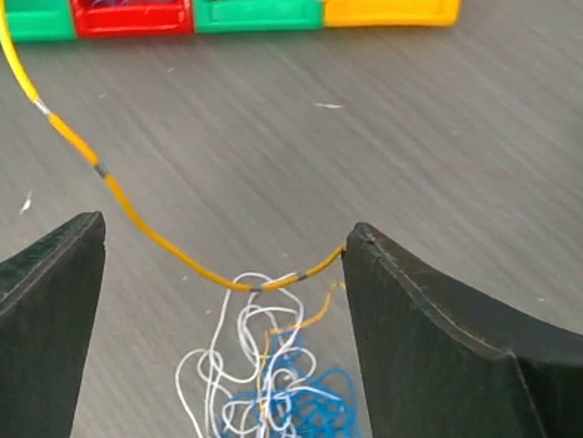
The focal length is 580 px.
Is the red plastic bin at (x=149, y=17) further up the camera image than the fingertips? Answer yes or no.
yes
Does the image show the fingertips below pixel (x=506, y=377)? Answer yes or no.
no
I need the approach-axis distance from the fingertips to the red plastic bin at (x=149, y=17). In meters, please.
0.380m
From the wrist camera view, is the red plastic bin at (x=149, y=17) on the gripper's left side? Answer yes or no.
yes
